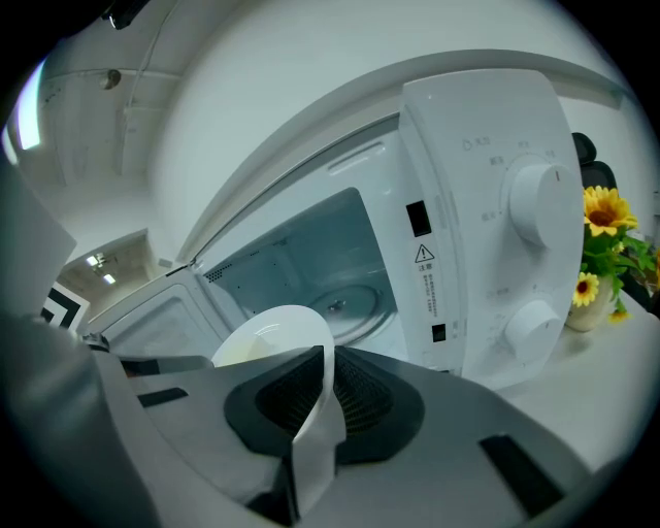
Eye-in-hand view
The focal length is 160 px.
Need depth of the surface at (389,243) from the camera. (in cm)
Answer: 10.6cm.
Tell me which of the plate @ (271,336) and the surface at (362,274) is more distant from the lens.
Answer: The surface at (362,274).
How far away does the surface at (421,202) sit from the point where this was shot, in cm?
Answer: 8.7cm.
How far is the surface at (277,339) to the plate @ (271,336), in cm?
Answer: 0.9cm.
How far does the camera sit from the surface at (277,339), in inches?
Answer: 5.8in.
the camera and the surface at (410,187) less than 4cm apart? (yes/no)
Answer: No.
